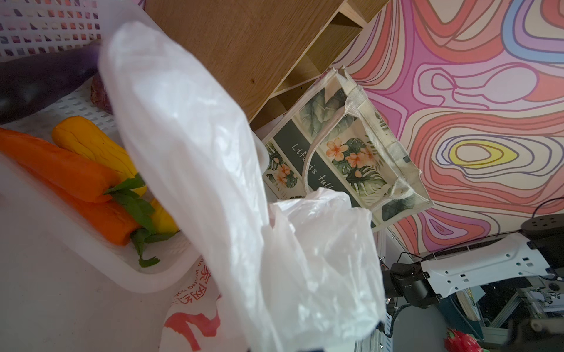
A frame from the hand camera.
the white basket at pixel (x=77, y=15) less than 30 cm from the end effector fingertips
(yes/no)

no

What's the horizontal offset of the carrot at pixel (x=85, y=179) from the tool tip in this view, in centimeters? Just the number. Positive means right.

-21.0

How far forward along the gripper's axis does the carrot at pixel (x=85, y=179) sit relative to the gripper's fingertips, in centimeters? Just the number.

12.7

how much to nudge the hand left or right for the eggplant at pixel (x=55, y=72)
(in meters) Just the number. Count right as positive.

-0.292

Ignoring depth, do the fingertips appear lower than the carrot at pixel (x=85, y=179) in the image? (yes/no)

yes

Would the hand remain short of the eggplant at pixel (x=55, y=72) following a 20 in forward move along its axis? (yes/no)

no

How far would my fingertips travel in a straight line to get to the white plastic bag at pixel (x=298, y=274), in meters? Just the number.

0.020

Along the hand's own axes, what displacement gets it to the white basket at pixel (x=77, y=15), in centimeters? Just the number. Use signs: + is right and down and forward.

-29.2, -15.1, 29.0

